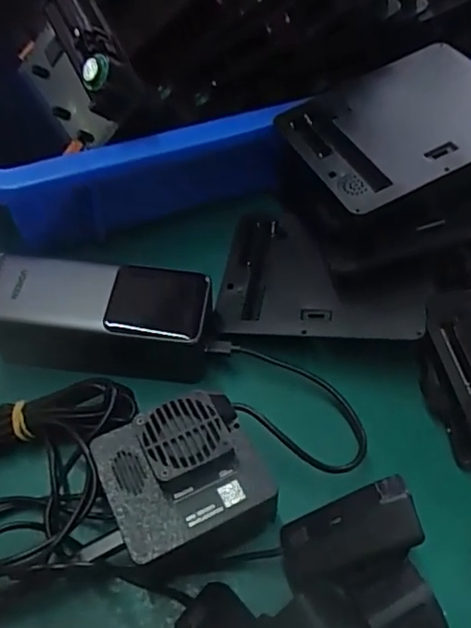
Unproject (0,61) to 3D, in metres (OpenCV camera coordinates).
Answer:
(-0.183, -0.197, 0.478)

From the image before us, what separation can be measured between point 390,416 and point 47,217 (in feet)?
0.82

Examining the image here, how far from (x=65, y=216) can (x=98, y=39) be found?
10.5cm

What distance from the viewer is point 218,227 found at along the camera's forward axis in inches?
16.95

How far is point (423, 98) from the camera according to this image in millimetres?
362

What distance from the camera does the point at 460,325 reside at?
1.115 ft

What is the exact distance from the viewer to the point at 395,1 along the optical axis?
39.4cm

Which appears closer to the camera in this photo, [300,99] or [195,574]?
[195,574]

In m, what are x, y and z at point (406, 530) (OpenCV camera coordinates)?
(0.083, 0.104, 0.264)

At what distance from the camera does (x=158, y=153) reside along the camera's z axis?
1.192 ft

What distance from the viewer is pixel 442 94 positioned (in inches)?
14.08

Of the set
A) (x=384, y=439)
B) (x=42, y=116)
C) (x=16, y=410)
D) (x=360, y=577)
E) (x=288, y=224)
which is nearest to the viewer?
(x=360, y=577)

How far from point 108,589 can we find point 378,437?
18.2 cm

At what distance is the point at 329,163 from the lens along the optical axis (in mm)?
345

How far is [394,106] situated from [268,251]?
0.412 feet

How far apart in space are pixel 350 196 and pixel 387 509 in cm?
17.1

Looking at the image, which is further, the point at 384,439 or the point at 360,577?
the point at 384,439

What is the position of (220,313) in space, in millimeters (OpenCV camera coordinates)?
(-9, 0, 374)

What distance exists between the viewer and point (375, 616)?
262 mm

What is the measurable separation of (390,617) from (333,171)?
24.4cm

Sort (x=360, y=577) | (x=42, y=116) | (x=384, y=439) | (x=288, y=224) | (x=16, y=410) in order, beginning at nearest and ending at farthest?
(x=360, y=577), (x=16, y=410), (x=384, y=439), (x=288, y=224), (x=42, y=116)

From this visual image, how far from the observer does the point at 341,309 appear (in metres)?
0.36
